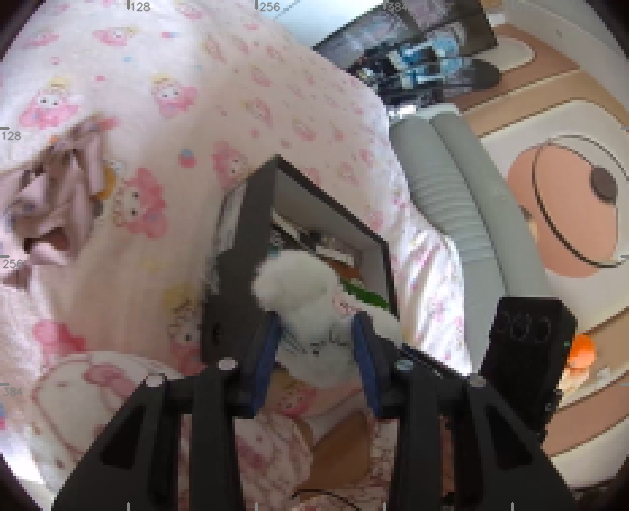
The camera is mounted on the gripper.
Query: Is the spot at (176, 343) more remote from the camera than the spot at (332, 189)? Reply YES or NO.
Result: NO.
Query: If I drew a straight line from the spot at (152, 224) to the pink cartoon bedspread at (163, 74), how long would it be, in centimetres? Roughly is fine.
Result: 26 cm.
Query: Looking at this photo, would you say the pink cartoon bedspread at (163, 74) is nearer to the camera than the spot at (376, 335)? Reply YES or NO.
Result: NO.
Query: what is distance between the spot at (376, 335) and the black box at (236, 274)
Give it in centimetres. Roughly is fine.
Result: 17 cm.
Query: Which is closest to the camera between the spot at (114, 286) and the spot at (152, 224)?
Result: The spot at (114, 286).
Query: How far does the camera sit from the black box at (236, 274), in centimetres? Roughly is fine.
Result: 24 cm.
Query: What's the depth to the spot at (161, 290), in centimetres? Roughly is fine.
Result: 22 cm.
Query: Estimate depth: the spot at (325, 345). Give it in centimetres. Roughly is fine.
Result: 12 cm.
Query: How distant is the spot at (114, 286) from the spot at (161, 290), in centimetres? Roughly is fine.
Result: 5 cm.
